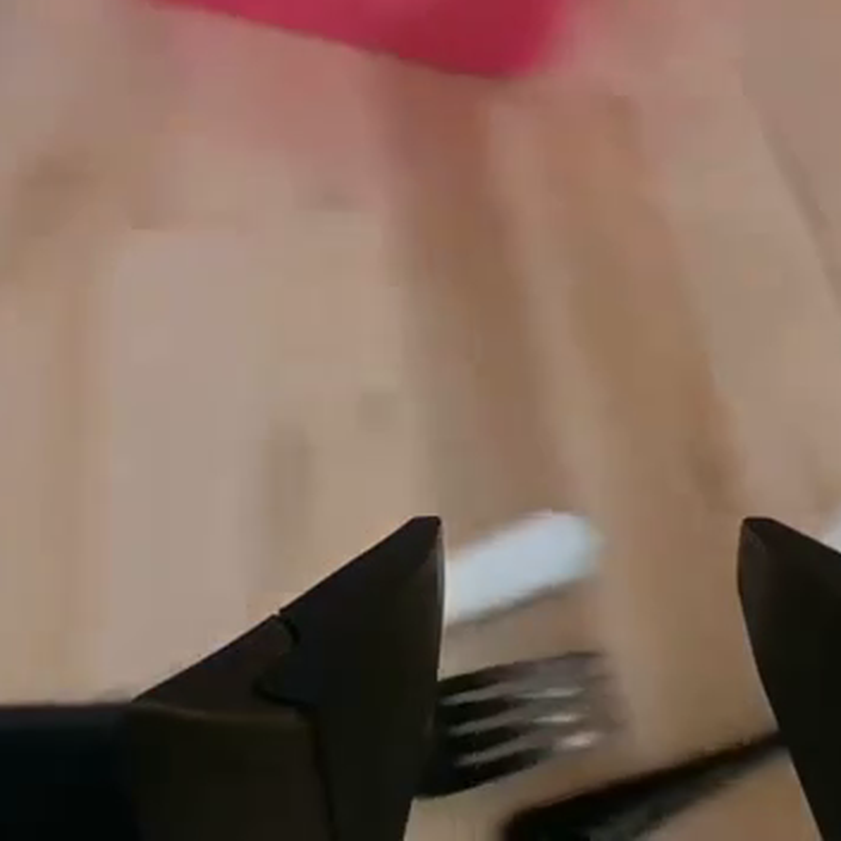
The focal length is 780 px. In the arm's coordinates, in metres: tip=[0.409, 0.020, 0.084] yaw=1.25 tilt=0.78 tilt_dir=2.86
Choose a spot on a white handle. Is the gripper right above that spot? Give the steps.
White handle: at (519, 557)
Where the gripper would land: (577, 644)
Error right in the image ≈ -0.014 m
Error up in the image ≈ 0.020 m
Image right, in the arm's axes = (cos(yaw), sin(yaw)) = (cos(1.25), sin(1.25)) = (0.315, 0.949)
Image up, in the arm's axes = (-sin(yaw), cos(yaw)) = (-0.949, 0.315)
Move = error right × image right + error up × image up = -0.014 × (0.315, 0.949) + 0.020 × (-0.949, 0.315) = (-0.023, -0.007) m
Target = tip + move = (0.409, 0.020) + (-0.023, -0.007) = (0.386, 0.013) m
Length of the move = √((-0.023)² + (-0.007)²) = 0.024 m
Lined up (within 0.02 m)? 0.024 ≥ 0.02, so no
